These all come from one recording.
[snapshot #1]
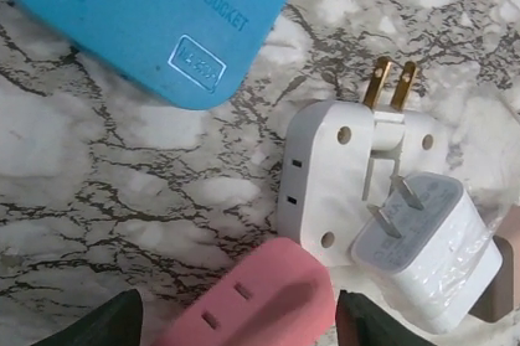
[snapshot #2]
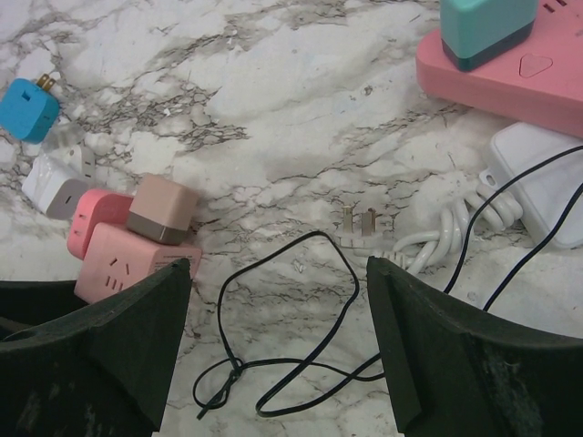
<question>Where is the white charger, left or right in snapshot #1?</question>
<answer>right</answer>
